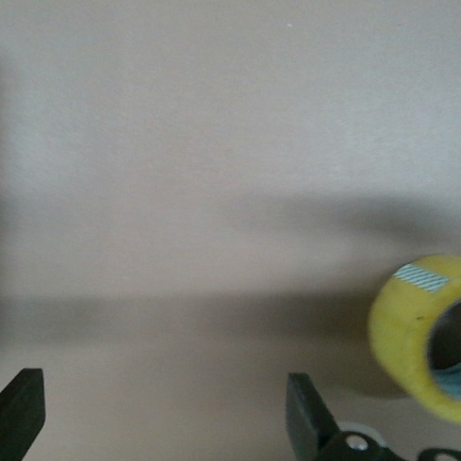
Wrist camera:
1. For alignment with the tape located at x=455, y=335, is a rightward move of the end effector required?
Yes.
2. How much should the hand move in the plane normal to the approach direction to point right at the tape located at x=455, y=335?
8.5 inches right; 1.1 inches down.
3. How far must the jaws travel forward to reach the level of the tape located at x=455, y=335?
~6.0 inches.
